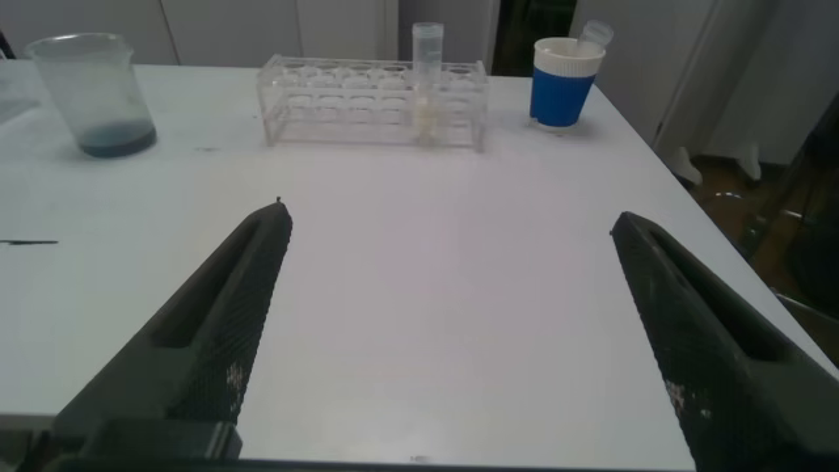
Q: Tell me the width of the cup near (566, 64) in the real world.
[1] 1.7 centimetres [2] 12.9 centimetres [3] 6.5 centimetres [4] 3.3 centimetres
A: [3]
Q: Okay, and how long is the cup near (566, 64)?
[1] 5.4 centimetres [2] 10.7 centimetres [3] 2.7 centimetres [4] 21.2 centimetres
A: [2]
